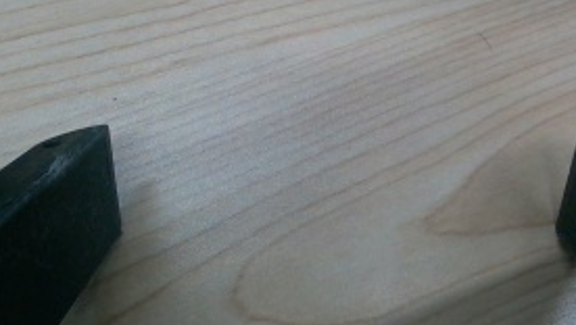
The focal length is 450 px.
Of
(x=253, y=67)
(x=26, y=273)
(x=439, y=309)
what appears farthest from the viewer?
(x=253, y=67)

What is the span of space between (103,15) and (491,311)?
0.380ft

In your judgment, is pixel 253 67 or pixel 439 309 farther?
pixel 253 67

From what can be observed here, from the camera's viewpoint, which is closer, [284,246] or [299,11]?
[284,246]

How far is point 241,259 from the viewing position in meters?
0.095

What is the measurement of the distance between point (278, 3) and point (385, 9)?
0.093 feet

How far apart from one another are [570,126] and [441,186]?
1.42 inches

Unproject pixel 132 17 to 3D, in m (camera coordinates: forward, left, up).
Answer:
(0.118, 0.041, 0.038)

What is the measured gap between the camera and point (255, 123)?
0.106 m

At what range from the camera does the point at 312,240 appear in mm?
96

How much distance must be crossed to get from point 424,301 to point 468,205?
2.3 centimetres

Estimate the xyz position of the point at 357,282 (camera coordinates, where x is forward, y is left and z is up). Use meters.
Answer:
(0.093, -0.014, -0.024)

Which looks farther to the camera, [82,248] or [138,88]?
[138,88]

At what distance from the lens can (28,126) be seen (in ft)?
0.350

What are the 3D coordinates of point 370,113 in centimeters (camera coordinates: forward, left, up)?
(10.7, -2.0, 1.2)

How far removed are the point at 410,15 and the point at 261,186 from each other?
61 millimetres

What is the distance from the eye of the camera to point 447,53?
0.113 m

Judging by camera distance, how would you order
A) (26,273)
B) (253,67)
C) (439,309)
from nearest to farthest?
(26,273)
(439,309)
(253,67)

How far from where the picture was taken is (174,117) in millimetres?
107

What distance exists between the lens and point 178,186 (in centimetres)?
10.1

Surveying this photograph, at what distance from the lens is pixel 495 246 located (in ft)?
0.312

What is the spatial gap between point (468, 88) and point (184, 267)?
7.8 cm

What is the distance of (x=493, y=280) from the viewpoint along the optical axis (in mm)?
93
